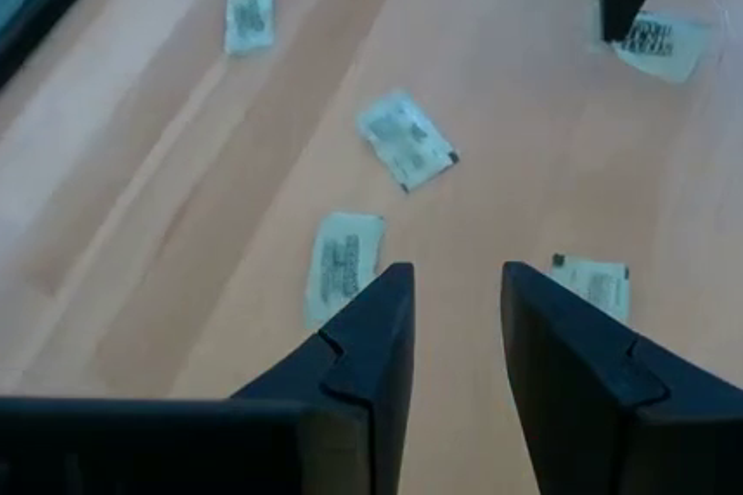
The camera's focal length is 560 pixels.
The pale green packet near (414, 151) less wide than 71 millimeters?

Yes.

